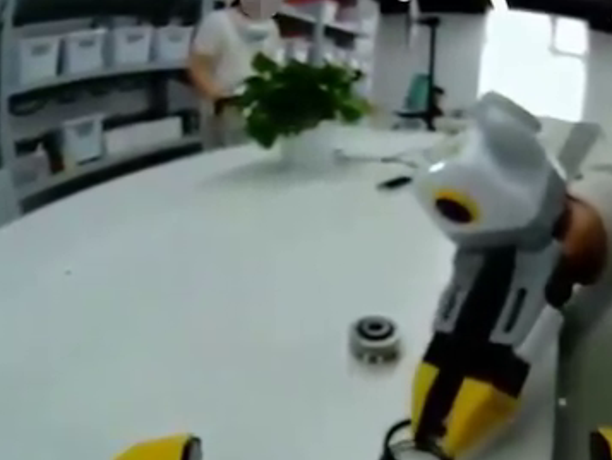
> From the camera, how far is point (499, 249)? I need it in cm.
20.3 centimetres
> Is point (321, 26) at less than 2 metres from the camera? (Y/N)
N
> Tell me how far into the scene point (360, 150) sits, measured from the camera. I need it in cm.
120.9 centimetres
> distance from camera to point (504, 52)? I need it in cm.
431.9 centimetres
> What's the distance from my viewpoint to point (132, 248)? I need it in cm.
51.8 centimetres
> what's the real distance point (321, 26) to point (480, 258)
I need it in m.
3.878 metres
